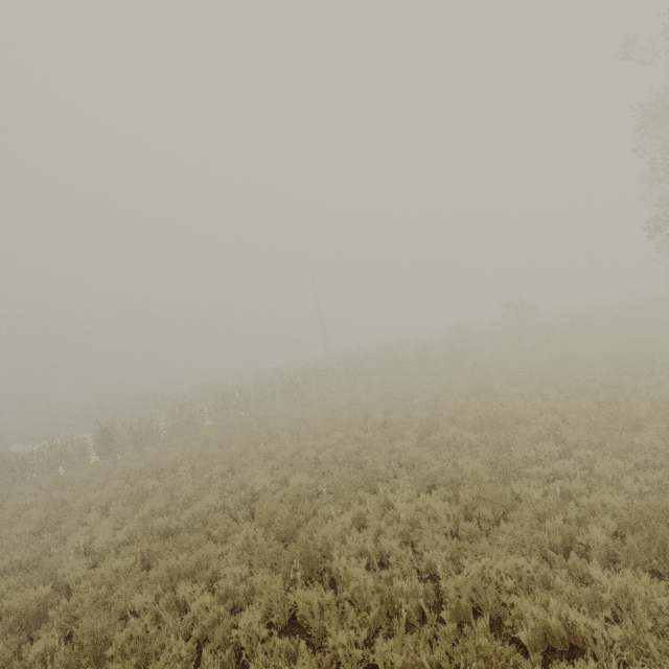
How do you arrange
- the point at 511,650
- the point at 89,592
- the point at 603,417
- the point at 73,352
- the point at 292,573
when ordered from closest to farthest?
the point at 511,650 < the point at 292,573 < the point at 89,592 < the point at 603,417 < the point at 73,352

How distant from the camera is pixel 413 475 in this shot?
790cm

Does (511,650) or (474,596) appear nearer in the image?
(511,650)

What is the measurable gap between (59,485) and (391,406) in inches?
519

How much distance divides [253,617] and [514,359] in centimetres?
2010

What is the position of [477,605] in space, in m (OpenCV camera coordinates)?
(1.84, 3.50, 4.32)

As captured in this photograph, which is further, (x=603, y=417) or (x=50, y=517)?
(x=50, y=517)

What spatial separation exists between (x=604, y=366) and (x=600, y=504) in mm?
10667

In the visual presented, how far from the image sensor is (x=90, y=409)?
31094 millimetres

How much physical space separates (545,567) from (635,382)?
34.4 ft

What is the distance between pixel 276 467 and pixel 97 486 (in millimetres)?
6992

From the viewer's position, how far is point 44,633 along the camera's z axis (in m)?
4.93

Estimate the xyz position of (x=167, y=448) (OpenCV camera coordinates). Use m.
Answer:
(-7.67, 5.27, 15.39)

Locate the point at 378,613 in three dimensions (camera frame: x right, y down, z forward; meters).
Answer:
(0.61, 3.82, 4.58)

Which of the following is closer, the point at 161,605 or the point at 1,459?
the point at 161,605

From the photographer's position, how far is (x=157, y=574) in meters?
5.68

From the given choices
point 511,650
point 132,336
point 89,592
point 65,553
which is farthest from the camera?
point 132,336

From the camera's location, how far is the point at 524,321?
29578 mm

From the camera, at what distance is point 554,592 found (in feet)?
14.0

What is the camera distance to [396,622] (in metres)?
4.30

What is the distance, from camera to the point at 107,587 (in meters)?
5.57

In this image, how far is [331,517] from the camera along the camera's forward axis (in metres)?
6.93

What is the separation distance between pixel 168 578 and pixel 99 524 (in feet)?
14.8
